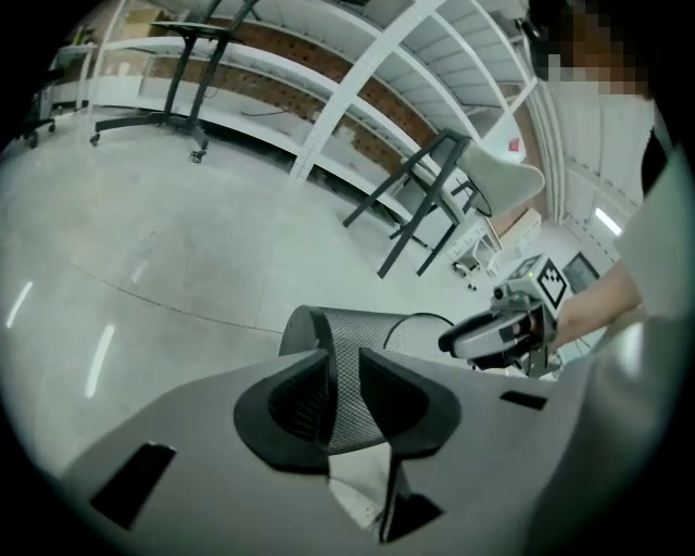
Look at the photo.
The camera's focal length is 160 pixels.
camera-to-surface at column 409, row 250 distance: 1.23 meters.
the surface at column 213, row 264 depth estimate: 0.31 meters.
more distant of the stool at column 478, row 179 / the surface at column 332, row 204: The surface at column 332, row 204.
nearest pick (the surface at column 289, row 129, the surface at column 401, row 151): The surface at column 289, row 129.
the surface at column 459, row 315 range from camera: 1.02 meters.
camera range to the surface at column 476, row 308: 1.45 meters.
